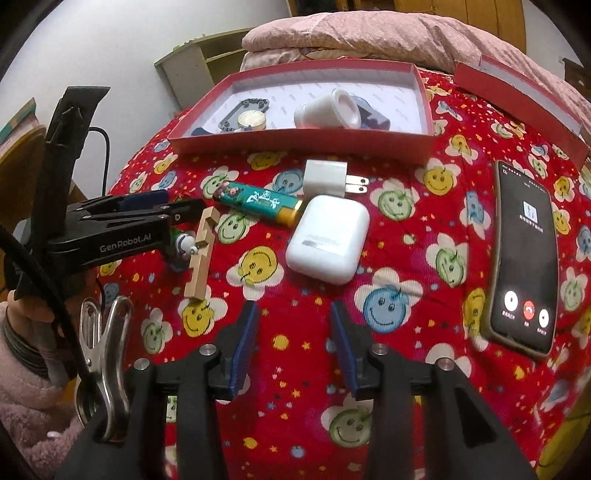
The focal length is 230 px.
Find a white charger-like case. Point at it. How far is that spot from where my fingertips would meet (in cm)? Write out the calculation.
Where the fingertips would meet: at (297, 311), depth: about 12.9 cm
White charger-like case: at (325, 247), depth: about 12.6 cm
Forward = object depth - fingertip depth = 12.6 - 12.9 = -0.3 cm
Right of the fingertips: about 1.5 cm
Down from the fingertips: about -3.7 cm
Distance = sqrt(forward^2 + right^2 + down^2) = sqrt((-0.3)^2 + 1.5^2 + (-3.7)^2) = 4.0 cm
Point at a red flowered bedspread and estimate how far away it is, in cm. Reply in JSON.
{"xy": [294, 422], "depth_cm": 10.3}
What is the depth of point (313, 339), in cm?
12.5
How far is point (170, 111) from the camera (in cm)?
118.1
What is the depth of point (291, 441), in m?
0.098
